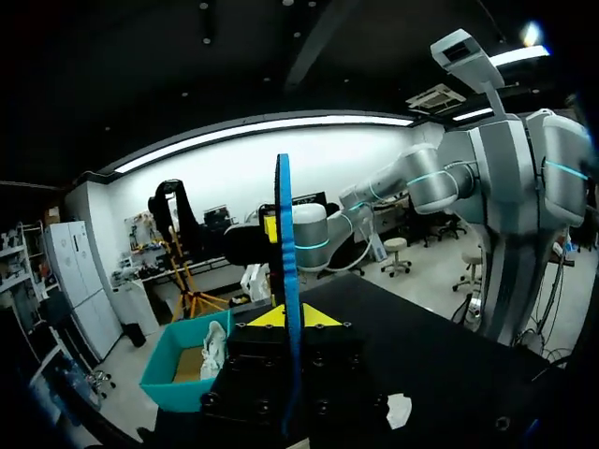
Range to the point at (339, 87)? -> Roughly 3.01 meters.
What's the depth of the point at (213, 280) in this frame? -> Roughly 3.05 meters.
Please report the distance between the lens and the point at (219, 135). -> Roughly 2.60 meters.
